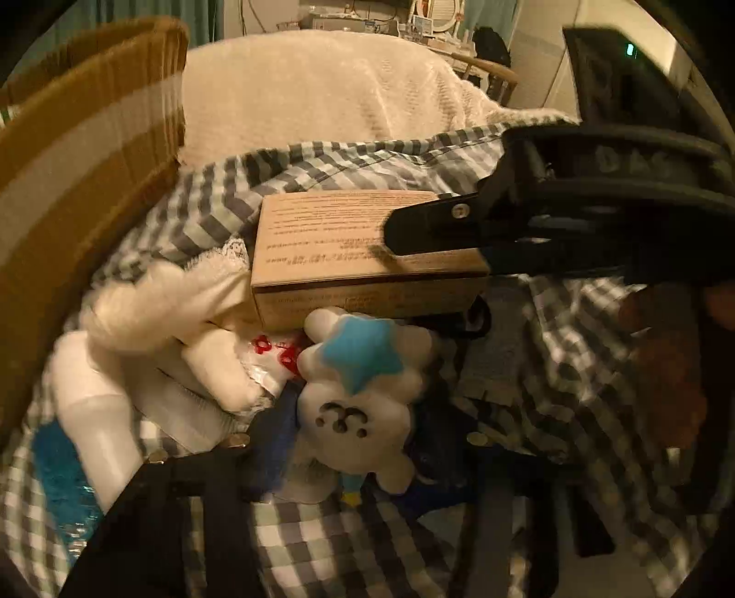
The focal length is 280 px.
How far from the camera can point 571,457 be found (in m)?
0.110

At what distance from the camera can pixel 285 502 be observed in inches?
3.90

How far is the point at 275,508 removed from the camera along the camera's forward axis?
96mm

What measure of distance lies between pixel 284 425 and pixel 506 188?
9.9cm

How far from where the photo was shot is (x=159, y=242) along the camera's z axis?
147 millimetres

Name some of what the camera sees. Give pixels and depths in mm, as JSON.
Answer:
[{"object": "plush toy", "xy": [358, 385], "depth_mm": 95}]

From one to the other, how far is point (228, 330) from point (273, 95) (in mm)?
268

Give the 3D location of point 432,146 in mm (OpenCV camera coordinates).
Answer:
(68, -153, 220)

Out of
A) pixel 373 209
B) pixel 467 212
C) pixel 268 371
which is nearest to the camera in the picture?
pixel 467 212

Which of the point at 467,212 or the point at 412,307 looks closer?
the point at 467,212

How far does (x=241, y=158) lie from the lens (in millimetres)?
193

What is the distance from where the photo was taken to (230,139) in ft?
0.671

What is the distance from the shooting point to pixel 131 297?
0.084 meters

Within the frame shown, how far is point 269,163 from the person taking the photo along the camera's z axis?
18.3 centimetres

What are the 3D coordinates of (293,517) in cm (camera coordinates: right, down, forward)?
(-2.8, 8.7, 9.6)

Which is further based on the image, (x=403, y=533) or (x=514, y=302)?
(x=514, y=302)

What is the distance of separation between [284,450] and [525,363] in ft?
0.464

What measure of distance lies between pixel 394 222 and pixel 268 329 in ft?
0.232
